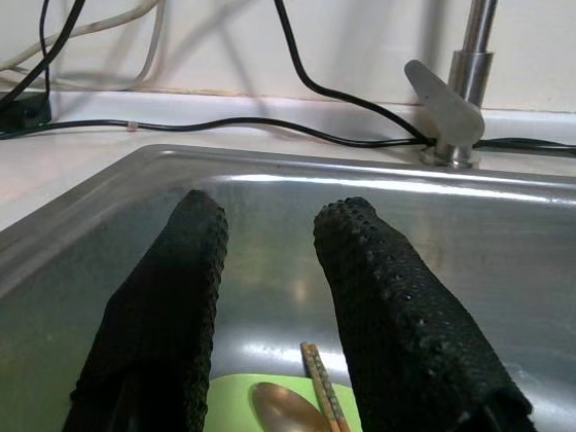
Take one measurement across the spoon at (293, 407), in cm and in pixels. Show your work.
True size ≈ 4.6 cm
Edges: (254, 407), (315, 407)
Apparent size = 315 − 254 = 61 px
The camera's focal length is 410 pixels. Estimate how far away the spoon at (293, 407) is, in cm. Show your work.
Depth = focal length × true size ÷ apparent size = 410 × 4.6 ÷ 61 = 30.9 cm
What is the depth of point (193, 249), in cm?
7.8
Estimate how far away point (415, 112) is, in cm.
37.9
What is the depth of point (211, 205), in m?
0.10
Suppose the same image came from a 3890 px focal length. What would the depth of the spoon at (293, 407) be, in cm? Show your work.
Depth = focal length × true size ÷ apparent size = 3890 × 4.6 ÷ 61 = 293.3 cm
